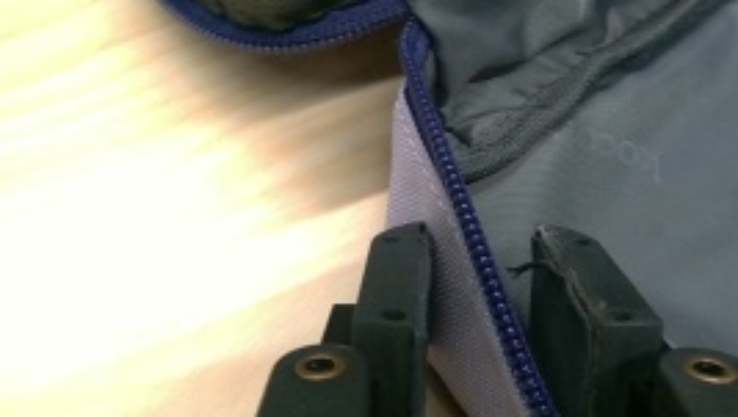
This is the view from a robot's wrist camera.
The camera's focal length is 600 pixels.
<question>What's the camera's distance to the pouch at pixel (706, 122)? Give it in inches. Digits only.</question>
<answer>5.4</answer>
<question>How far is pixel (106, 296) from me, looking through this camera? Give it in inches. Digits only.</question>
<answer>4.9</answer>
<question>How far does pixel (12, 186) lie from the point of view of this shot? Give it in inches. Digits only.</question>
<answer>5.4</answer>
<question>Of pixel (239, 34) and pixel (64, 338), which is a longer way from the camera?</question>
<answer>pixel (239, 34)</answer>
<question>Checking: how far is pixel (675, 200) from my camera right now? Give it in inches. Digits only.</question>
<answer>4.9</answer>
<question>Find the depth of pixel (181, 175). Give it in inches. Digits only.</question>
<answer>5.4</answer>
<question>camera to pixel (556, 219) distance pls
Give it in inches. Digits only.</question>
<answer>4.6</answer>
